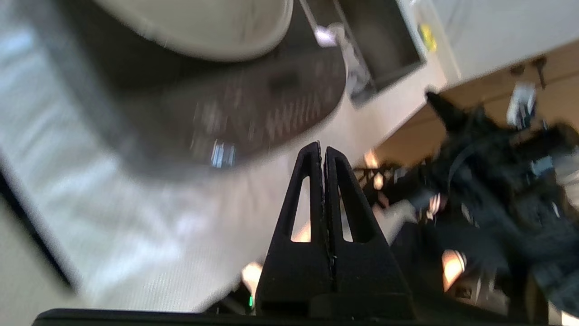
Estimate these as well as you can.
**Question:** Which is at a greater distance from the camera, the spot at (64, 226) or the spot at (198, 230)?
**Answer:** the spot at (198, 230)

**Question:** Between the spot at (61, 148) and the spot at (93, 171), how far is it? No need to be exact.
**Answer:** 0.04 m

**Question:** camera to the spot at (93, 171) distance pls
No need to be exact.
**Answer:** 0.31 m

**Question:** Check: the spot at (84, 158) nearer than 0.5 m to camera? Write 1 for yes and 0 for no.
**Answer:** 1

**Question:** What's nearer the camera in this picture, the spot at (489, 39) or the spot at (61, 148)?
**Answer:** the spot at (61, 148)

